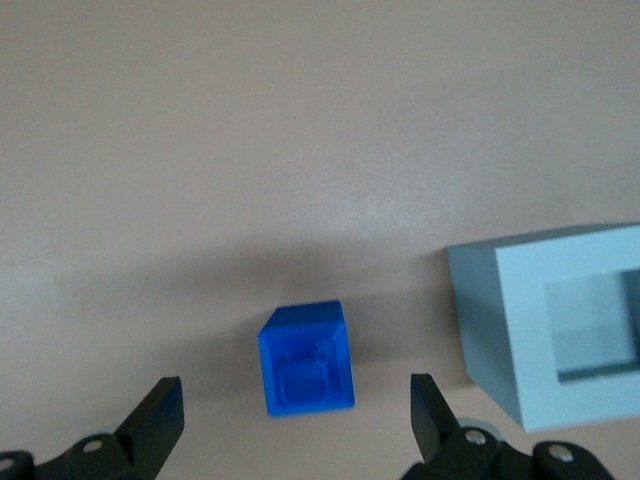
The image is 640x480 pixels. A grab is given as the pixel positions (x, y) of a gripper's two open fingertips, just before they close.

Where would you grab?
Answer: [[250, 360], [368, 348]]

